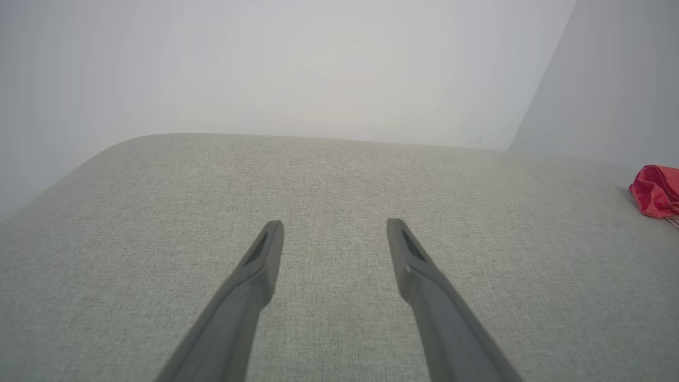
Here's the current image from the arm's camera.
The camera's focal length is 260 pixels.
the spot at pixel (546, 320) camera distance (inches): 8
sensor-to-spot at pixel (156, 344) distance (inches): 7
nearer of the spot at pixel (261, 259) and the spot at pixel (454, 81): spot at pixel (261, 259)
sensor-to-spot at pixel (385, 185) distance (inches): 13
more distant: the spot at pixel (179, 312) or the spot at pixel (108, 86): spot at pixel (108, 86)
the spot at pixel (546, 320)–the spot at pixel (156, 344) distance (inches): 11
